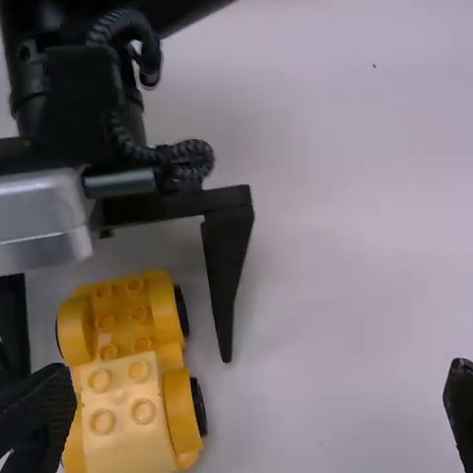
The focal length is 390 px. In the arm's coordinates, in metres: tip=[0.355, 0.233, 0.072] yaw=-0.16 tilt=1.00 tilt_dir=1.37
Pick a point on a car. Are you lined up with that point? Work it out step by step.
Car: at (128, 317)
Where the gripper would land if lowered vertically: (246, 428)
Error right in the image: about -0.058 m
Error up in the image: about 0.048 m
Image right, in the arm's axes = (cos(yaw), sin(yaw)) = (cos(-0.16), sin(-0.16)) = (0.987, -0.159)
Image up, in the arm's axes = (-sin(yaw), cos(yaw)) = (0.159, 0.987)
Move = error right * image right + error up * image up = -0.058 * (0.987, -0.159) + 0.048 * (0.159, 0.987) = (-0.050, 0.057) m
New position = tip + move = (0.355, 0.233) + (-0.050, 0.057) = (0.305, 0.290) m
Distance to move = sqrt((-0.050)^2 + 0.057^2) = 0.076 m
Lined up (within 0.02 m)? 0.076 >= 0.02, so no
